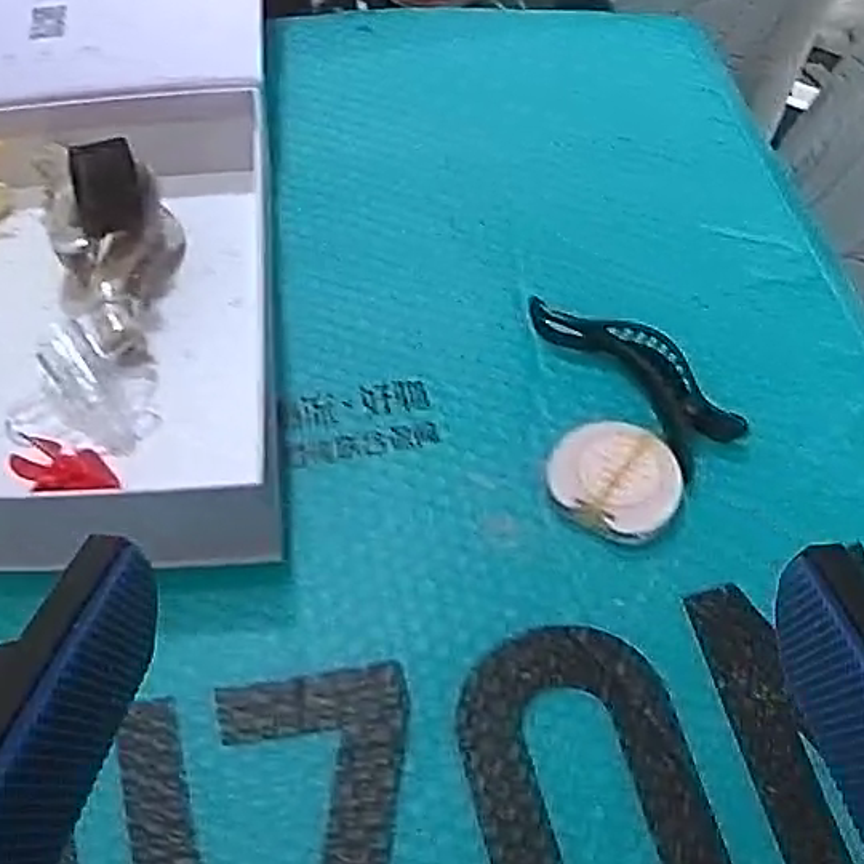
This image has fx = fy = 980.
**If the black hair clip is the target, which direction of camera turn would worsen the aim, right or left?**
left

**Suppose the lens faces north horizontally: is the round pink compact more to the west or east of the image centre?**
east

